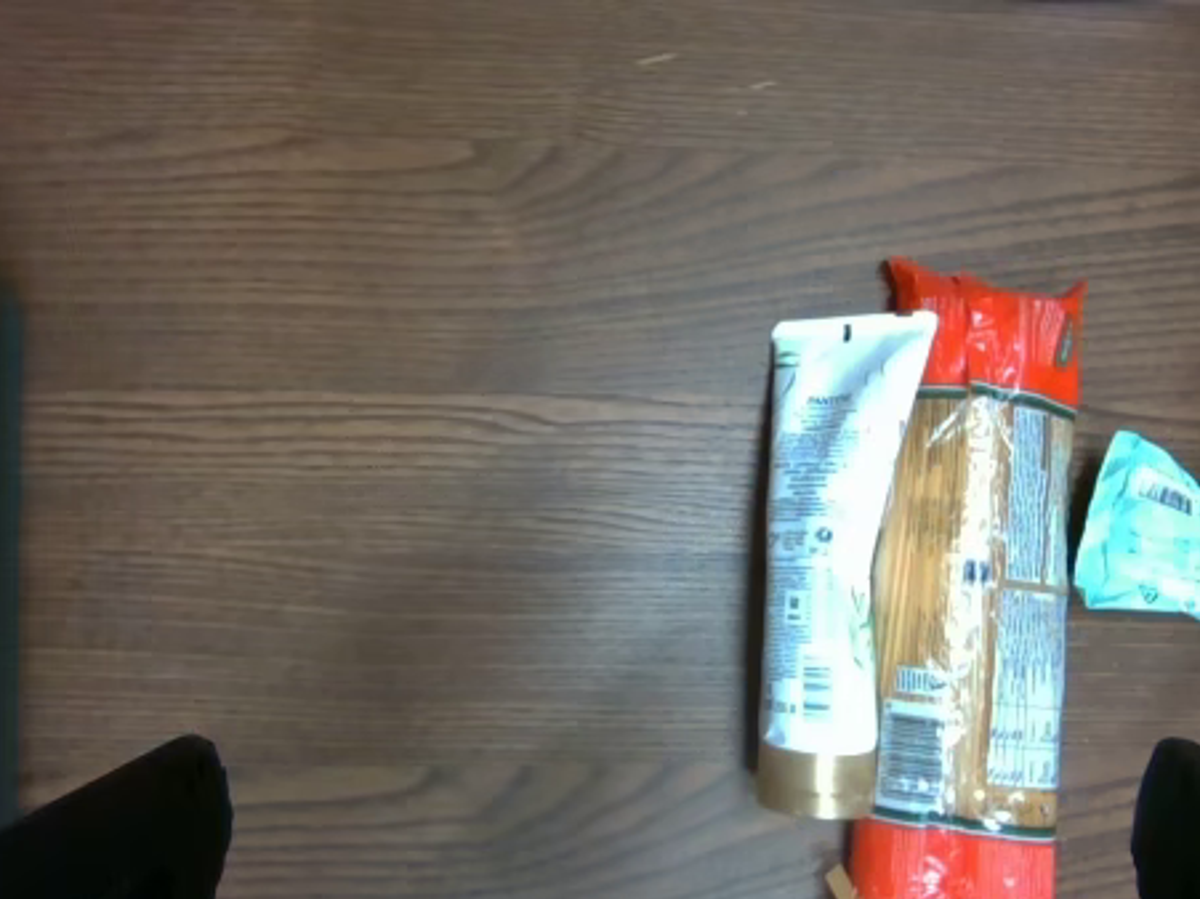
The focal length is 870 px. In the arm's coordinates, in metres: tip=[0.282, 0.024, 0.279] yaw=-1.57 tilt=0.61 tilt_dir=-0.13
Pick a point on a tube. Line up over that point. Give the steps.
Tube: pixel (850, 360)
Spot straight below the gripper: (604, 657)
Gap right in the picture ≈ 0.102 m
Gap up in the picture ≈ 0.128 m
Picture right, in the arm's axes = (cos(yaw), sin(yaw)) = (cos(-1.57), sin(-1.57)) = (0.001, -1.000)
Picture up, in the arm's axes = (-sin(yaw), cos(yaw)) = (1.000, 0.001)
Move = gap right · picture right + gap up · picture up = 0.102 · (0.001, -1.000) + 0.128 · (1.000, 0.001) = (0.128, -0.102) m
Target = tip + move = (0.282, 0.024) + (0.128, -0.102) = (0.410, -0.078) m
Distance to move = √(0.128² + (-0.102)²) = 0.164 m
Lined up before the move (within 0.02 m)? 0.164 ≥ 0.02, so no
